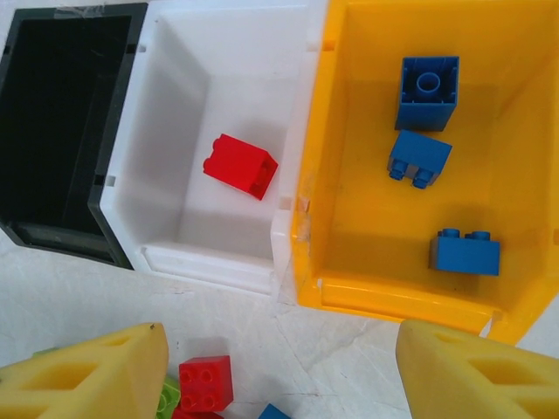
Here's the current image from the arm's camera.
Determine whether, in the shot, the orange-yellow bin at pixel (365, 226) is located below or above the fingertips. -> above
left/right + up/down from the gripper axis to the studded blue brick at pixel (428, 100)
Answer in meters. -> right by 0.09 m, up by 0.04 m
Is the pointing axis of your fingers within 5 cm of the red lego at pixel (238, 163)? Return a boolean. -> true
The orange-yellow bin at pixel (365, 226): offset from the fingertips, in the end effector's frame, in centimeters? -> right by 6 cm, down by 4 cm, forward by 14 cm
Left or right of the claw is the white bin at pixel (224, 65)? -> left
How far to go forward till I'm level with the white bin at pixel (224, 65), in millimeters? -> 227 mm
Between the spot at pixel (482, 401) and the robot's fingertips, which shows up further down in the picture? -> the spot at pixel (482, 401)
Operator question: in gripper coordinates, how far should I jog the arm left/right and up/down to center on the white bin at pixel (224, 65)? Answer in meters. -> left by 0.04 m, up by 0.06 m
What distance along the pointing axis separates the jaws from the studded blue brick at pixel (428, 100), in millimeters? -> 148 mm
